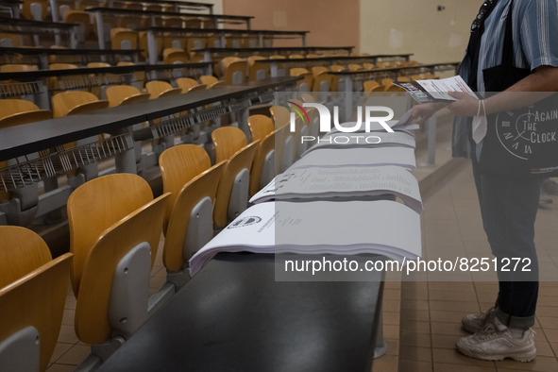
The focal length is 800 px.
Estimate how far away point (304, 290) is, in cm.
157.1
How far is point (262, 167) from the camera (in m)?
3.643
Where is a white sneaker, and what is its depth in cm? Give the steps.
Pixel: (498, 344)
Opposite edges: (457, 342), (533, 345)
Span in pixels = √((533 − 457)² + (345 − 342)²) = 76 px
True span ≈ 28.1 cm
Distance from the camera = focal length × true span ÷ span in pixels = 800 × 28.1 ÷ 76 = 295.8 cm
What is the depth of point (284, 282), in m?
1.601
